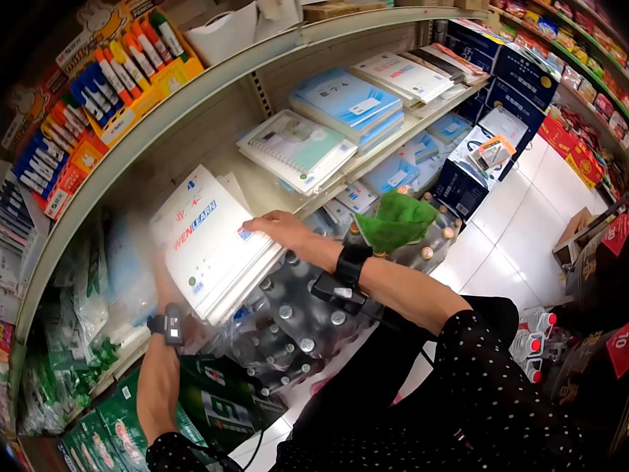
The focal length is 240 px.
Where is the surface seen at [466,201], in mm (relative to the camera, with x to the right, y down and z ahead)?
(507, -115, 691)

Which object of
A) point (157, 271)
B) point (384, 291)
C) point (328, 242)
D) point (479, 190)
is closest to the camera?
point (384, 291)

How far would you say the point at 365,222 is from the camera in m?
0.49

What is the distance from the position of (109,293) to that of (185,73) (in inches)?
17.35

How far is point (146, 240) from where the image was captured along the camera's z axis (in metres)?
0.42

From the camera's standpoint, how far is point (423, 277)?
0.27 metres

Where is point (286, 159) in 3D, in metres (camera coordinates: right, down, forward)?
(-0.064, -0.174, 0.530)

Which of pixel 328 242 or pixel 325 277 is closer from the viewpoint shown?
pixel 325 277

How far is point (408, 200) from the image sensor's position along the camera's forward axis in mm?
465

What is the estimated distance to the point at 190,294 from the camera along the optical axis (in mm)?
350

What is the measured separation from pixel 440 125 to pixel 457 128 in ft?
0.33

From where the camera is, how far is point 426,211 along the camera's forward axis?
0.44 m

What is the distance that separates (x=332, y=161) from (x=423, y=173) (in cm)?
53.4

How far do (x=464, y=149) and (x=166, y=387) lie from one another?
0.96 m

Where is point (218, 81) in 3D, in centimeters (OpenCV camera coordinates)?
(-12.6, -20.4, 25.3)

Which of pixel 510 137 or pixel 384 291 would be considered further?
pixel 510 137

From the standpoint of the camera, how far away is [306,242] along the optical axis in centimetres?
35.6

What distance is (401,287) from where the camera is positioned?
277mm

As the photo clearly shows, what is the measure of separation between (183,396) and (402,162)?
0.97 metres

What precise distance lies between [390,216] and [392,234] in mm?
43

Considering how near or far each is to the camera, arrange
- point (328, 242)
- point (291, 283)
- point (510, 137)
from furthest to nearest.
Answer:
point (510, 137) → point (291, 283) → point (328, 242)

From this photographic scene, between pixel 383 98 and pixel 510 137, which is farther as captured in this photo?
pixel 510 137

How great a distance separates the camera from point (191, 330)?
0.67 meters
